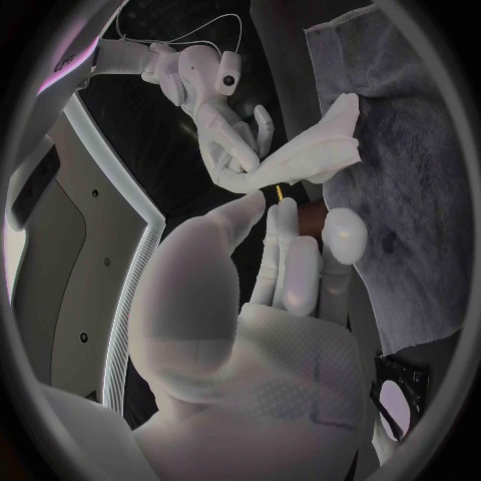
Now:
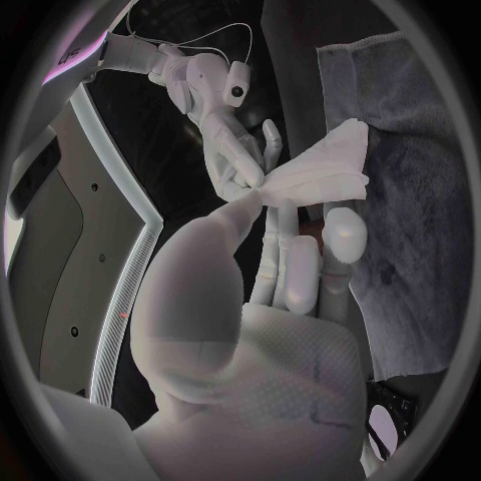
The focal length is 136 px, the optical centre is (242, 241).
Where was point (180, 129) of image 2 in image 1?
[176, 127]
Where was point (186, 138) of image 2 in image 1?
[183, 135]
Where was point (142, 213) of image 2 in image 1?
[144, 214]
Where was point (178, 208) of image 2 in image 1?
[179, 206]
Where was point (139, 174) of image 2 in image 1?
[138, 176]
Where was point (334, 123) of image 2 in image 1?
[326, 100]
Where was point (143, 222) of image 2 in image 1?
[146, 223]
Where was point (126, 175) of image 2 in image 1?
[126, 179]
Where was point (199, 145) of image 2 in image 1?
[196, 140]
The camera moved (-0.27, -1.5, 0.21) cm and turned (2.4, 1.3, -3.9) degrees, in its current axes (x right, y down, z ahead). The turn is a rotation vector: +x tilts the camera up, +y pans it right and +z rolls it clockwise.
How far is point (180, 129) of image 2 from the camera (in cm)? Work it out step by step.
Same point in image 1: (176, 127)
Lens distortion: too large to triangulate
Estimated depth ≈ 87.4 cm
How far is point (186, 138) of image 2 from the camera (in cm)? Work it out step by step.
Same point in image 1: (183, 135)
Lens distortion: too large to triangulate
Estimated depth ≈ 92.3 cm
